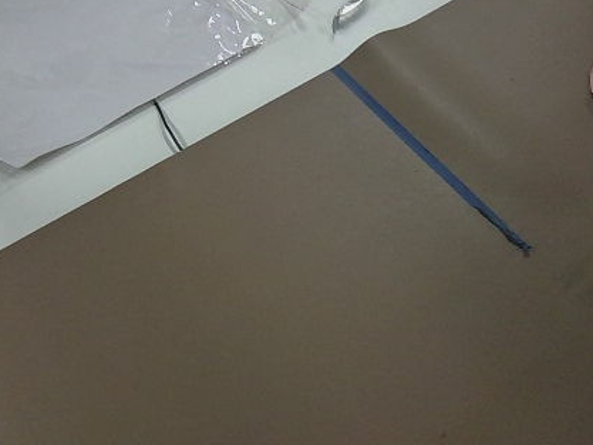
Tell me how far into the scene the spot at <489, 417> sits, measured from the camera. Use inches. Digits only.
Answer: 18.0
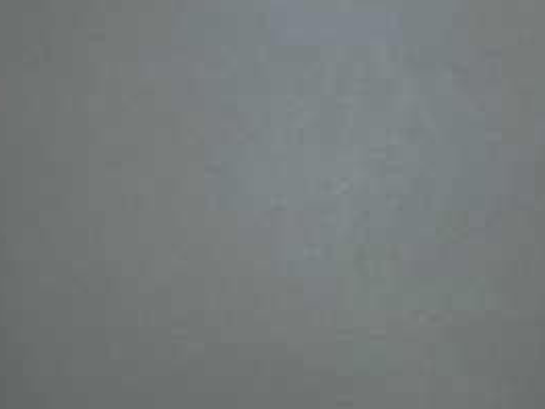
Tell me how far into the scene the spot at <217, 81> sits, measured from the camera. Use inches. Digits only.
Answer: 12.8
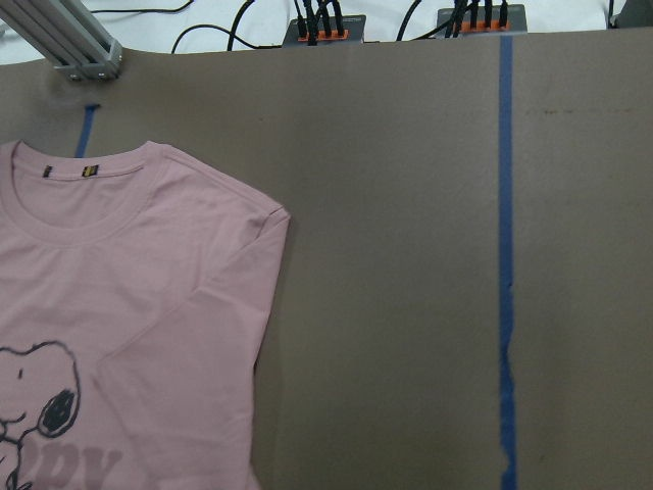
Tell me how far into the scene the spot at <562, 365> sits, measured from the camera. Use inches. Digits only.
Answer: 12.9
